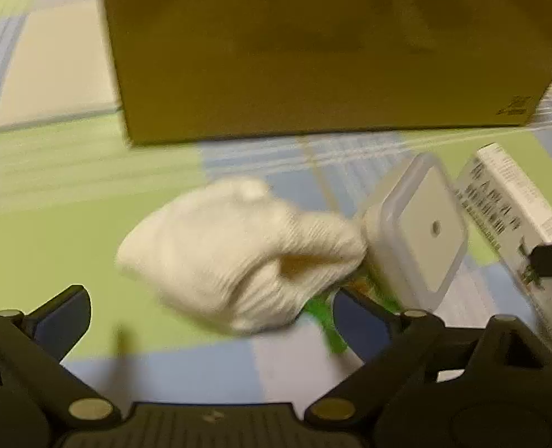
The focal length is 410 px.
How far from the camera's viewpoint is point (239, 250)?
0.157m

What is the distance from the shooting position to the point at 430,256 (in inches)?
7.53

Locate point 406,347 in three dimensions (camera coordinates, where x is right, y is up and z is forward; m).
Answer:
(0.030, -0.028, 0.087)

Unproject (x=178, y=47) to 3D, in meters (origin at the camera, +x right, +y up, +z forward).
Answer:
(-0.047, 0.088, 0.190)

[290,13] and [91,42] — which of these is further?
[91,42]

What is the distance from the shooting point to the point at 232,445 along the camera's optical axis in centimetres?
5.5

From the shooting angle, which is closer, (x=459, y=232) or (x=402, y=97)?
(x=459, y=232)

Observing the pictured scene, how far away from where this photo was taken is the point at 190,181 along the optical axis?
240mm

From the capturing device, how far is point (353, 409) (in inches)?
2.58

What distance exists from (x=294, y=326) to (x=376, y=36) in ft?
0.522

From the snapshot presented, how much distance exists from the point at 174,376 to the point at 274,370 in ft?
0.152

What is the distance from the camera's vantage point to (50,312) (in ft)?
0.352

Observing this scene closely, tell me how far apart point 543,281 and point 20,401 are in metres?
0.254

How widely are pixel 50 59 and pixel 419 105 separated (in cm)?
28.9

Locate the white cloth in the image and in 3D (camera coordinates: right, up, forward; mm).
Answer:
[235,255], at (-15, -12, 157)

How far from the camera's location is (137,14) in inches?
6.62

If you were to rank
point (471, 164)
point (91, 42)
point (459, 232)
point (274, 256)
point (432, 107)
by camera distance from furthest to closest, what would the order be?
point (91, 42) > point (432, 107) > point (471, 164) > point (459, 232) > point (274, 256)

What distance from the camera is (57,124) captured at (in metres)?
0.249
